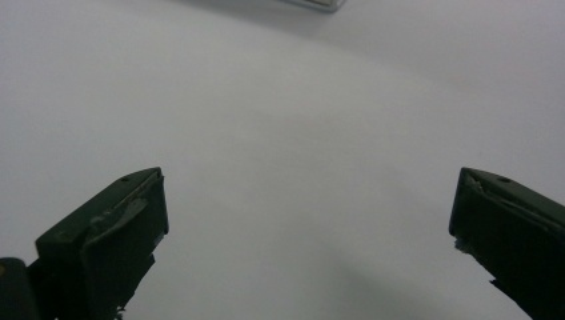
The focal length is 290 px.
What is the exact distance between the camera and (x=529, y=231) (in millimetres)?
65

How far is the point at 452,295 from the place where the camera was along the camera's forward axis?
0.128m

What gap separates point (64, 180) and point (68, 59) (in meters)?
0.117

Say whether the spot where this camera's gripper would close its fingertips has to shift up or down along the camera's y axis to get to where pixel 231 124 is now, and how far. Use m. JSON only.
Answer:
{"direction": "up", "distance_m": 0.029}

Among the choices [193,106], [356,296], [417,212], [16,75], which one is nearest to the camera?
[356,296]

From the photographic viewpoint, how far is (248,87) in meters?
0.205

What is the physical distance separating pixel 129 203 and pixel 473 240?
0.298 feet

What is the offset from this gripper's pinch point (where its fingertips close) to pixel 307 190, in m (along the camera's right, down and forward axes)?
(0.005, 0.010, 0.047)

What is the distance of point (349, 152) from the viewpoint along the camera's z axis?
17.2 centimetres

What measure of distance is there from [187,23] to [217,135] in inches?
5.15

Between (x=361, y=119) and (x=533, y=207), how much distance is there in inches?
4.90

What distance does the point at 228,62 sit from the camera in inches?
8.67

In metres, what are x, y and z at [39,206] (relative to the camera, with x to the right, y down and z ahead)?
(-0.133, 0.025, 0.158)

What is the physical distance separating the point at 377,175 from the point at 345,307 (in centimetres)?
7.1

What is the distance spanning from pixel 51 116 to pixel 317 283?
0.661 feet

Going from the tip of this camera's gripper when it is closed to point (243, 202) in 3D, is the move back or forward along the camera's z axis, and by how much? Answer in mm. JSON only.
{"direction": "forward", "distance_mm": 44}

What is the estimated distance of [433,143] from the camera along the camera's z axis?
0.570 feet

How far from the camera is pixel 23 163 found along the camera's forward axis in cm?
17.3

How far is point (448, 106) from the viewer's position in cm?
19.0

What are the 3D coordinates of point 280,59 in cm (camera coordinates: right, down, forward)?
(-0.1, -7.6, 22.0)

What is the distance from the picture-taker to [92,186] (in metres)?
0.164

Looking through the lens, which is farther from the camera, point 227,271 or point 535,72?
point 535,72

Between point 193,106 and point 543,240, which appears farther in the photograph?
point 193,106

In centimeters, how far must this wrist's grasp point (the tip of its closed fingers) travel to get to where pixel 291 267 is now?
5.1

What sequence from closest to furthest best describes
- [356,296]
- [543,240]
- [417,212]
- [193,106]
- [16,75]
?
[543,240]
[356,296]
[417,212]
[193,106]
[16,75]

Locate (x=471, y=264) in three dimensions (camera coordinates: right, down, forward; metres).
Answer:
(0.089, 0.049, 0.135)

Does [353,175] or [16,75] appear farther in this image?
[16,75]
